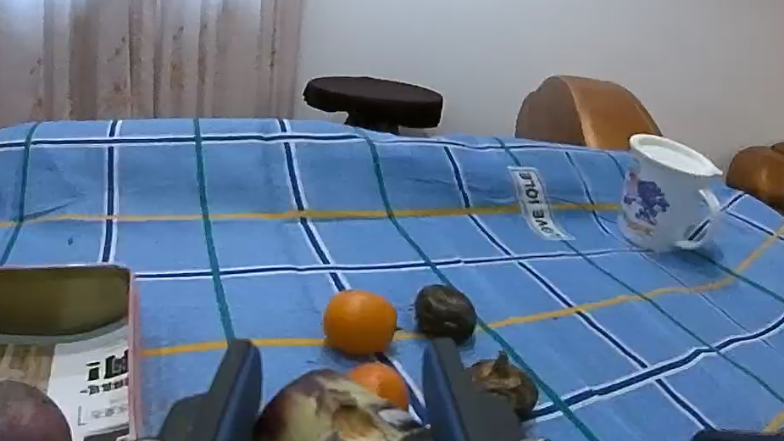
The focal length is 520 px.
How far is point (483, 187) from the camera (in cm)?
47.8
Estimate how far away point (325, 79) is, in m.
2.299
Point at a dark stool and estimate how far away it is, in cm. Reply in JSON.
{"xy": [377, 103], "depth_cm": 210.2}
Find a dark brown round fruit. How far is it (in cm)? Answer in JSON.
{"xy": [442, 310], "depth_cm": 28.9}
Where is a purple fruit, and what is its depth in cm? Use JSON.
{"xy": [14, 429], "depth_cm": 14.2}
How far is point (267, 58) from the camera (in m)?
2.260
